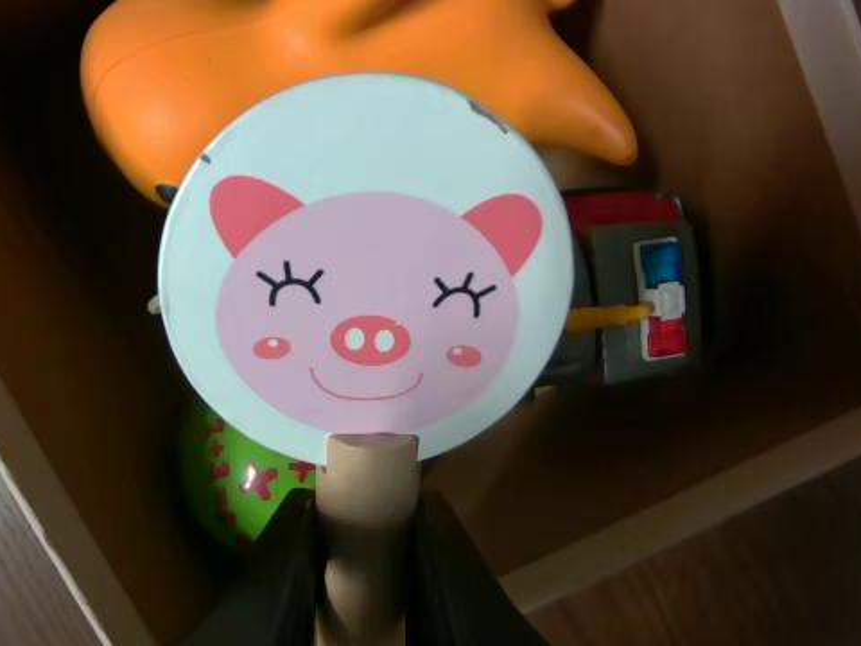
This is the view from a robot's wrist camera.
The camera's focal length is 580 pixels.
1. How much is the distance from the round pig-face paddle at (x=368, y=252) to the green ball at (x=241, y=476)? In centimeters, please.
8.8 cm
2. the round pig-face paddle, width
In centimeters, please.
5.8 cm
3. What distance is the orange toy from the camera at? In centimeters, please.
14.3 cm
